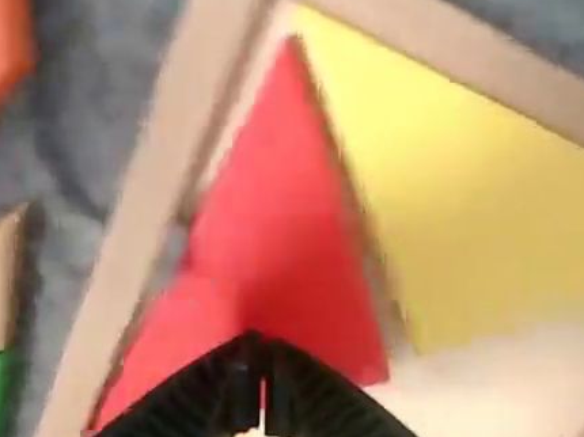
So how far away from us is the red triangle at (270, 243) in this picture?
Somewhere near 11.9 centimeters.
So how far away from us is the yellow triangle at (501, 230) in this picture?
Somewhere near 11.0 centimeters.
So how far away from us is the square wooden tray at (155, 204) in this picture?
Somewhere near 11.2 centimeters.
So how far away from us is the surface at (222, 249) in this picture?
Somewhere near 12.0 centimeters.
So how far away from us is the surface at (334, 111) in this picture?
Somewhere near 10.5 centimeters.
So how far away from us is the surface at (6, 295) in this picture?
Somewhere near 12.1 centimeters.
